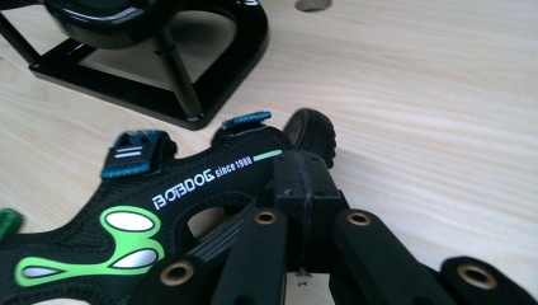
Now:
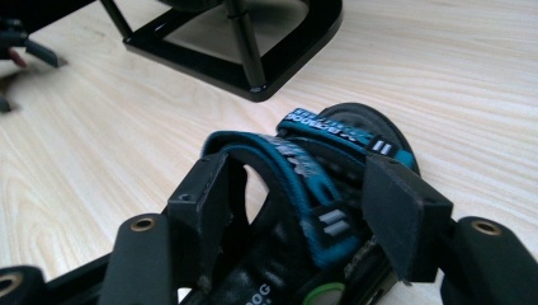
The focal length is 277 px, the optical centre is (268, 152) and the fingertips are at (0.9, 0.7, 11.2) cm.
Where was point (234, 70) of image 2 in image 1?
[166, 99]
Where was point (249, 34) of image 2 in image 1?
[179, 68]
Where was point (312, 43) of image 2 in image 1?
[244, 65]
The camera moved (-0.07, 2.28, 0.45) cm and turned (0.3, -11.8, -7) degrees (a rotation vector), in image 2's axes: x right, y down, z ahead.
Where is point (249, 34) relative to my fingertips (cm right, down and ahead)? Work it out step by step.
Match in image 1: (179, 68)
Lens distortion: small
With the camera's turn undone = (179, 68) rotated by (-0.3, 11.8, 7) degrees = (249, 66)
Parallax in y = 66 - 34 = 32 px
Pixels from centre = 66 - 152 = -86 px
Depth = (focal length × move down - pixels from centre × move ahead) / parallax = (277 × 2.28 - (-86) × 0.45) / 32 = (631.56 - (-38.7)) / 32 = 670.26 / 32 = 20.9 cm
Right of the camera = (x - centre x) × depth / focal length = (249 - 268) × 20.9 / 277 = -1.4 cm
Down from the camera = (y - centre y) × depth / focal length = (34 - 152) × 20.9 / 277 = -8.9 cm
From the fingertips = (right, down, depth) - fingertips = (-1.4, -8.9, 20.9) - (0.9, 0.7, 11.2) = (-2.3, -9.6, 9.7) cm
Between the fingers? no
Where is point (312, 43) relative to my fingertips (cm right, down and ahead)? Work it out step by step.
Match in image 1: (244, 65)
Lens distortion: small
With the camera's turn undone = (244, 65) rotated by (-0.3, 11.8, 7) degrees = (312, 67)
Parallax in y = 67 - 43 = 24 px
Pixels from centre = 67 - 152 = -85 px
Depth = (focal length × move down - pixels from centre × move ahead) / parallax = (277 × 2.28 - (-85) × 0.45) / 24 = (631.56 - (-38.25)) / 24 = 669.81 / 24 = 27.9 cm
Right of the camera = (x - centre x) × depth / focal length = (312 - 268) × 27.9 / 277 = 4.4 cm
Down from the camera = (y - centre y) × depth / focal length = (43 - 152) × 27.9 / 277 = -11.0 cm
From the fingertips = (right, down, depth) - fingertips = (4.4, -11.0, 27.9) - (0.9, 0.7, 11.2) = (3.5, -11.7, 16.7) cm
Between the fingers? no
